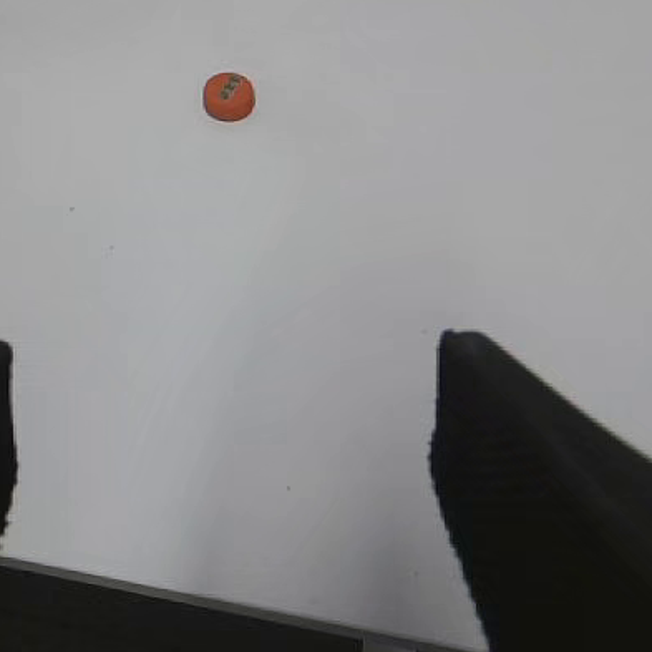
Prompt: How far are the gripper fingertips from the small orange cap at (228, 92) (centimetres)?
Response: 34.6 centimetres.

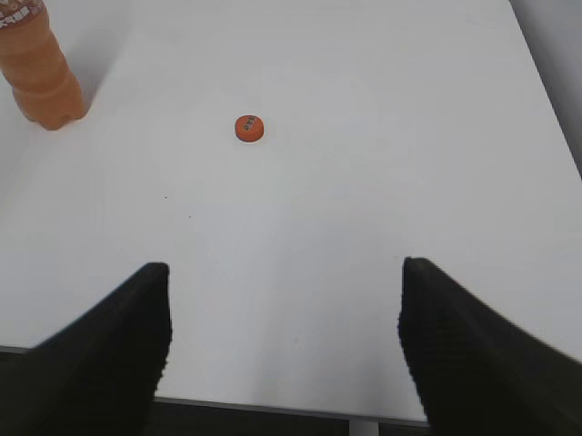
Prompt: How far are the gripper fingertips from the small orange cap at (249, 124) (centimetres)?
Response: 34.7 centimetres.

